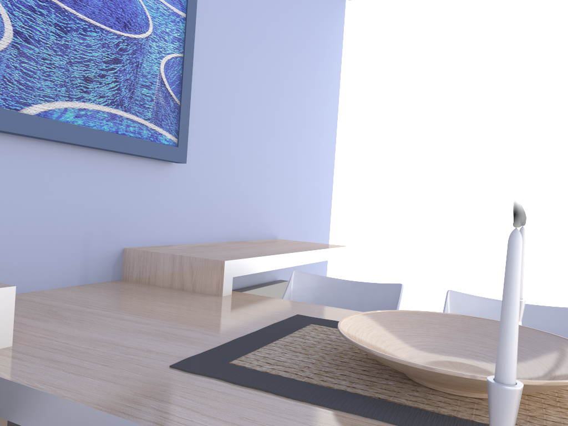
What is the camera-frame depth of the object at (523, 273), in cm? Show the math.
Edge pixels: (523, 226), (522, 324)
Real size across the line of sight ≈ 25.6 cm
Size in pixels = √((523 - 522)² + (324 - 226)²) = 98 px
Focal length ≈ 490 px
Distance = focal length · real size / size in pixels = 490 · 25.6 / 98 = 128.0 cm
